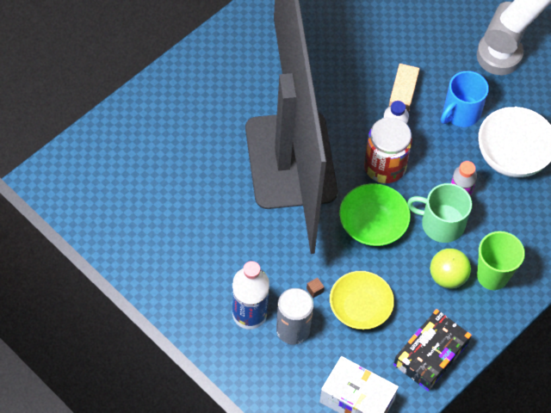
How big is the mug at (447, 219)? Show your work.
Real size ≈ 11.1 cm
Edge pixels: (432, 189), (457, 238)
Size in pixels = √((457 - 432)² + (238 - 189)²) = 55 px
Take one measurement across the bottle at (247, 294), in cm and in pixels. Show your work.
Real size ≈ 6.6 cm
Edge pixels: (232, 294), (267, 296)
Size in pixels = √((267 - 232)² + (296 - 294)²) = 35 px
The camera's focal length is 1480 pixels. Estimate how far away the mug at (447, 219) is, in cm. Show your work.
Depth = focal length × real size / size in pixels = 1480 × 11.1 / 55 = 298.7 cm
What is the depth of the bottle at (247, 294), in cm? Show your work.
Depth = focal length × real size / size in pixels = 1480 × 6.6 / 35 = 279.1 cm
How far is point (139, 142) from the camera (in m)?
3.069
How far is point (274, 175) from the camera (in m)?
3.029
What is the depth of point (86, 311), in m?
2.737
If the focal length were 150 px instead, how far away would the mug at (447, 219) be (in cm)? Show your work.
Depth = focal length × real size / size in pixels = 150 × 11.1 / 55 = 30.3 cm
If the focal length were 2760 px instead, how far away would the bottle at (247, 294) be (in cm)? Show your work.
Depth = focal length × real size / size in pixels = 2760 × 6.6 / 35 = 520.5 cm
